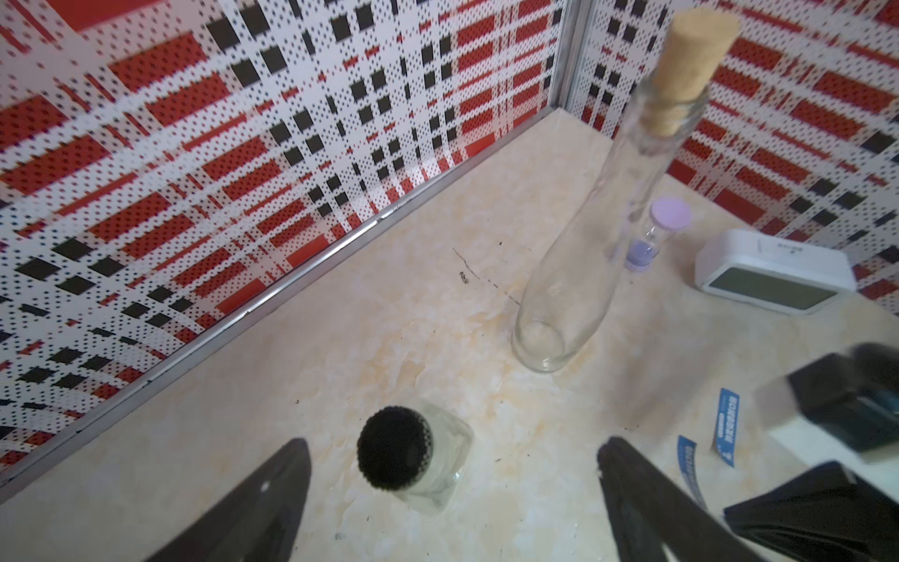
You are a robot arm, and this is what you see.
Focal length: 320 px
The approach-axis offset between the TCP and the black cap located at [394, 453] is 1.7 centimeters.
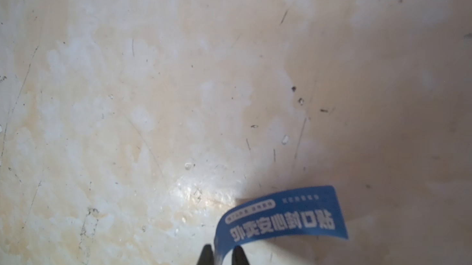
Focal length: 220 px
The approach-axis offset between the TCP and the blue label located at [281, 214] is 1.3 centimeters.
